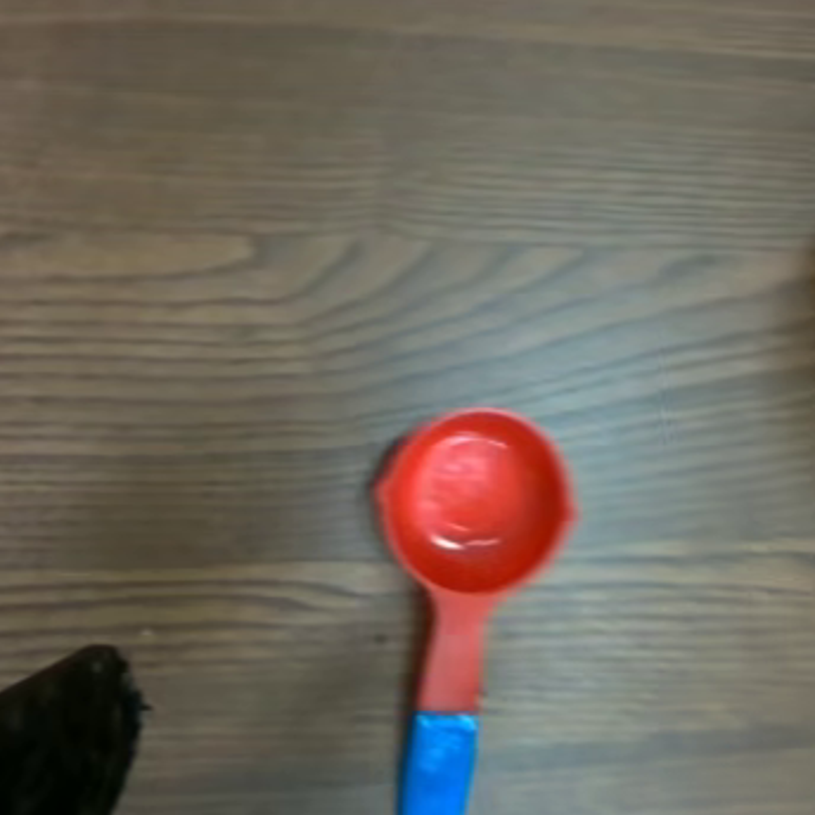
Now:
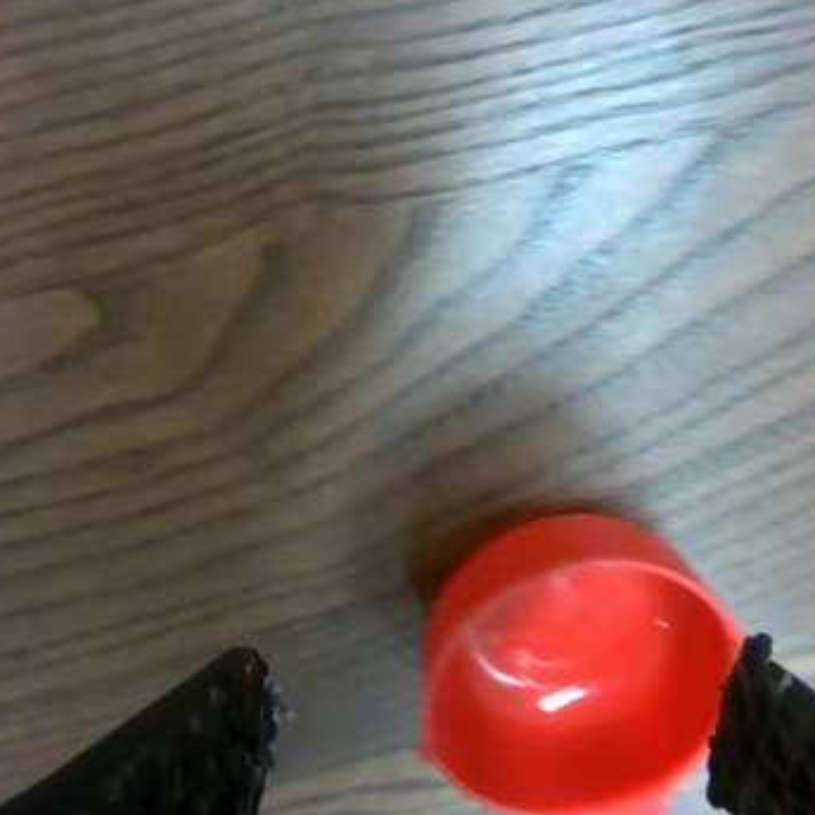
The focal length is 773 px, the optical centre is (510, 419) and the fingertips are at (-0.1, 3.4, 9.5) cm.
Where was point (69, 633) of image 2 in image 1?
[162, 423]
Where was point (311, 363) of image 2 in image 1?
[355, 305]
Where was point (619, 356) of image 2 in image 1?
[520, 346]
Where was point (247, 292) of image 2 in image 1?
[334, 262]
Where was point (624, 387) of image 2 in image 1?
[520, 363]
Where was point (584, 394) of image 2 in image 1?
[497, 361]
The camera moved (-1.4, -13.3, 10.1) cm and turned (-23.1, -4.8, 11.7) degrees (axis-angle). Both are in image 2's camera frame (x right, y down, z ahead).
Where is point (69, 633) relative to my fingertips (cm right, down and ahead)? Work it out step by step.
Match in image 1: (162, 423)
Lens distortion: small
Without the rotation = (162, 423) rotated by (23.1, 4.8, -11.7) degrees = (194, 172)
Disparity in y = 172 - 633 = -461 px
Pixels from centre = 172 - 419 = -247 px
Depth = (focal length * move down - pixels from centre * move ahead) / disparity = (773 * (-13.3) - (-247) * 10.1) / (-461) = (-10280.9 - (-2494.7)) / (-461) = -7786.2 / (-461) = 16.9 cm
Right of the camera ~ -9.8 cm
Down from the camera ~ 4.7 cm
Offset = (right, down, depth) - fingertips = (-9.8, 4.7, 16.9) - (-0.1, 3.4, 9.5) = (-9.7, 1.3, 7.4) cm
Between the fingers? no
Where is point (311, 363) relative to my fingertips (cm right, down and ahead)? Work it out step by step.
Match in image 1: (355, 305)
Lens distortion: small
Without the rotation = (355, 305) rotated by (23.1, 4.8, -11.7) degrees = (347, -13)
Disparity in y = -13 - 363 = -376 px
Pixels from centre = -13 - 419 = -432 px
Depth = (focal length * move down - pixels from centre * move ahead) / disparity = (773 * (-13.3) - (-432) * 10.1) / (-376) = (-10280.9 - (-4363.2)) / (-376) = -5917.7 / (-376) = 15.7 cm
Right of the camera = (x - centre x) * depth / focal length = (311 - 510) * 15.7 / 773 = -4.0 cm
Down from the camera = (y - centre y) * depth / focal length = (363 - 419) * 15.7 / 773 = -1.1 cm
Offset = (right, down, depth) - fingertips = (-4.0, -1.1, 15.7) - (-0.1, 3.4, 9.5) = (-3.9, -4.5, 6.2) cm
Between the fingers? no
